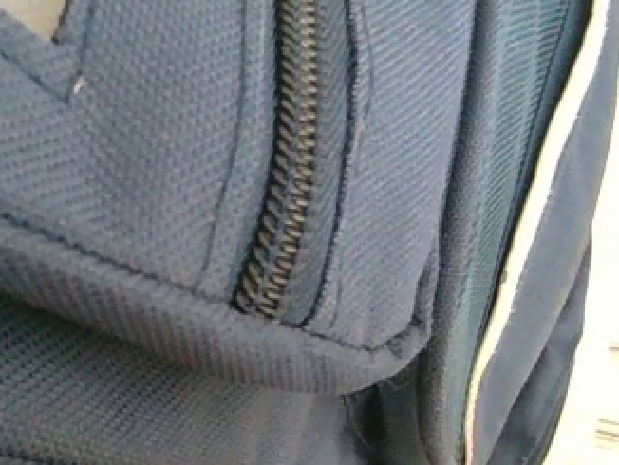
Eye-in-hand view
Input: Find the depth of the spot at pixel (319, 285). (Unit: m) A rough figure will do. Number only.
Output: 0.09
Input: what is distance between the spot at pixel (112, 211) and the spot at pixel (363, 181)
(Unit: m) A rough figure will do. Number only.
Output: 0.04
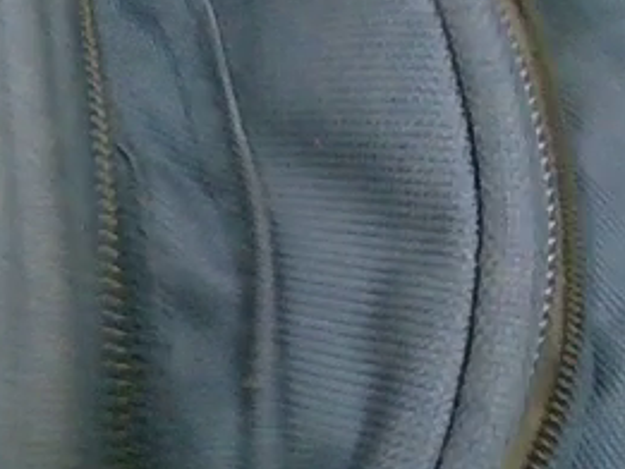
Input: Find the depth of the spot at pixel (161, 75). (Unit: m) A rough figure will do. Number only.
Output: 0.11
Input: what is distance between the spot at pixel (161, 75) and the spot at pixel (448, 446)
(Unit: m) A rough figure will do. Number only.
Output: 0.06
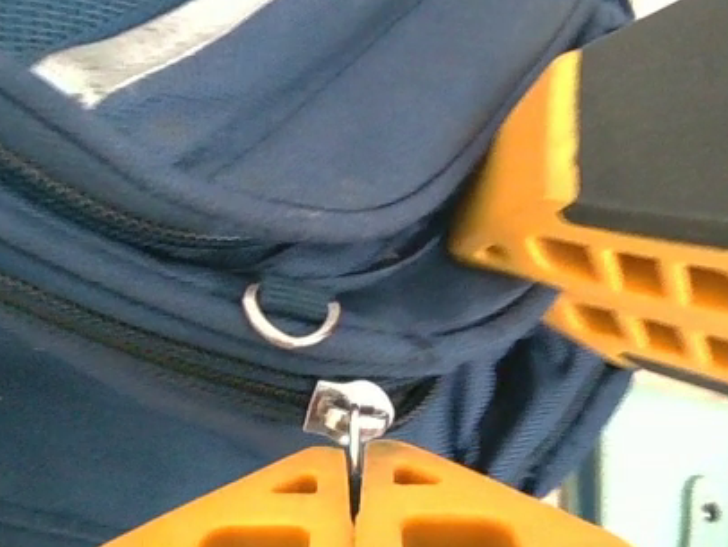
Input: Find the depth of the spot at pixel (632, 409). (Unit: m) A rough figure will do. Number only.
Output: 0.30
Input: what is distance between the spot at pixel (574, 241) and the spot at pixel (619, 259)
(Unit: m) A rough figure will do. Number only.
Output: 0.01
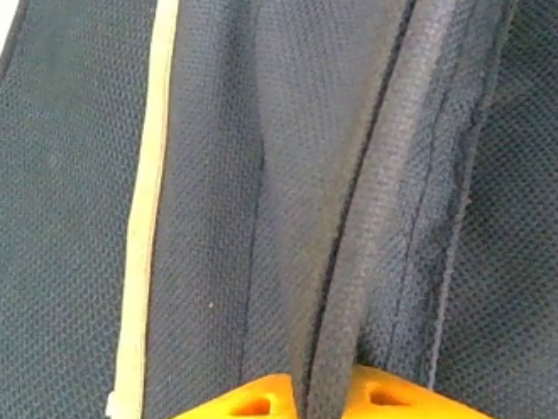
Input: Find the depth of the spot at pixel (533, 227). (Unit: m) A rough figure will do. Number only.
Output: 0.09
